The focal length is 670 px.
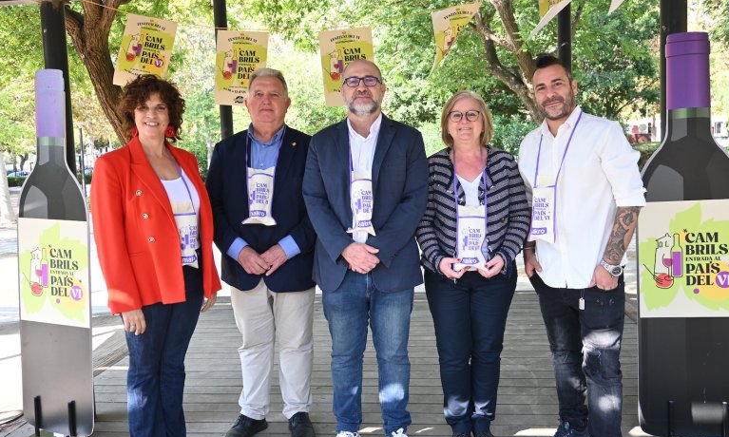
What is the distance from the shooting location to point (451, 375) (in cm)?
315

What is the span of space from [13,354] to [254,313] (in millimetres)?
3119

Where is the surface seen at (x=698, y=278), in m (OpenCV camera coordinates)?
(1.60, 0.29, 3.20)

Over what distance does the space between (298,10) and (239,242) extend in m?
6.83

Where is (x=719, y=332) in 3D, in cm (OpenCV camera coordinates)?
(170, 54, 320)

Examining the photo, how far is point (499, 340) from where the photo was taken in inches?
123

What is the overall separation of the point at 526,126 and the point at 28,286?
56.9 ft

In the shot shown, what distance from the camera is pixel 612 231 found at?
9.31 ft

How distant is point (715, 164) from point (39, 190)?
335 centimetres

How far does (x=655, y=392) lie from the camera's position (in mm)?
3264

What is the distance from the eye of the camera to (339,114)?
79.5ft

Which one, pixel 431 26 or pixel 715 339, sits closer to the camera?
pixel 715 339

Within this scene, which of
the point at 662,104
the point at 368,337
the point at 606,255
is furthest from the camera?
the point at 368,337

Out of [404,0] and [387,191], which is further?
[404,0]

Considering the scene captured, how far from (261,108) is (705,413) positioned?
2632mm

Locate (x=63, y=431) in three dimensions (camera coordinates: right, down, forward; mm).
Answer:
(-1572, 1113, 3508)

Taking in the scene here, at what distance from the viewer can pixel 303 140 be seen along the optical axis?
3513 millimetres

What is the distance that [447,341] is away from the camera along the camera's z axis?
3.12m

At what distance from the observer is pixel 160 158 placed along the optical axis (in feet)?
10.1

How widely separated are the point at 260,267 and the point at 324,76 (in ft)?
7.83

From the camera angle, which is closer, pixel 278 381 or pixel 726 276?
pixel 726 276

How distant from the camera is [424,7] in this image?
1144 cm

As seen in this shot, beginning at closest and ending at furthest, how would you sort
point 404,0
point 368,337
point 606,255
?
1. point 606,255
2. point 368,337
3. point 404,0
